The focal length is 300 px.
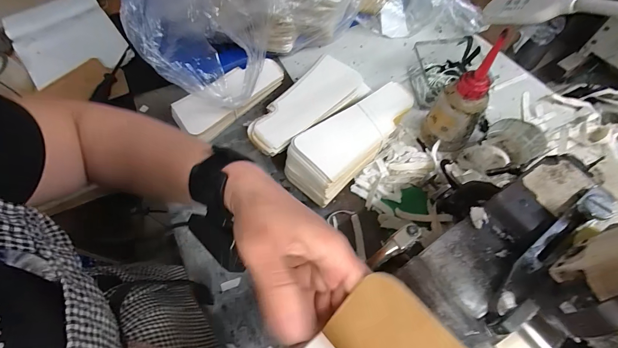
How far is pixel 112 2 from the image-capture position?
742 millimetres

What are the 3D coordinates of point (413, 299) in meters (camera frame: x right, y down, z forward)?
(0.059, 0.071, 0.169)

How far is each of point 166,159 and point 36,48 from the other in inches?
26.02

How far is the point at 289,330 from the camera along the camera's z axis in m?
0.155

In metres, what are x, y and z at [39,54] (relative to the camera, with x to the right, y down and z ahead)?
(-0.573, -0.253, 0.635)

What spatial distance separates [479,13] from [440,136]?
28.6 cm

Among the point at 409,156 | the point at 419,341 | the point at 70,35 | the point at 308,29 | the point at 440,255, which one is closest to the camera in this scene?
the point at 419,341

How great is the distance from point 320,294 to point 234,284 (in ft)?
0.610

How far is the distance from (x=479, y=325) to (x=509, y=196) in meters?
0.114

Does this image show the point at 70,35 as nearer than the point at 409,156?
No

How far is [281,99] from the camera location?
1.395ft

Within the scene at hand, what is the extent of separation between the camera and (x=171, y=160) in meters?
0.241

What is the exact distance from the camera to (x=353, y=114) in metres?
0.402

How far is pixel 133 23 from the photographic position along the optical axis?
1.076 feet

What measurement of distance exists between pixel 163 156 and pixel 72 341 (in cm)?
13.6

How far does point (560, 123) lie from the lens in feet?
1.489

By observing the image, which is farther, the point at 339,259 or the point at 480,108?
the point at 480,108

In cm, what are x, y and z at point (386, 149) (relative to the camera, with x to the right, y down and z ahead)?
(11.3, -3.5, 43.4)

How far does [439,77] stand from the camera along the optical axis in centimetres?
48.2

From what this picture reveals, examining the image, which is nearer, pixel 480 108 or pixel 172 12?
pixel 480 108

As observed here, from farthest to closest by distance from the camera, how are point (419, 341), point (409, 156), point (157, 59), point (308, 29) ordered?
point (308, 29) > point (409, 156) > point (157, 59) > point (419, 341)

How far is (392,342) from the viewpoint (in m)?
0.176

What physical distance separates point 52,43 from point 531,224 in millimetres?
892
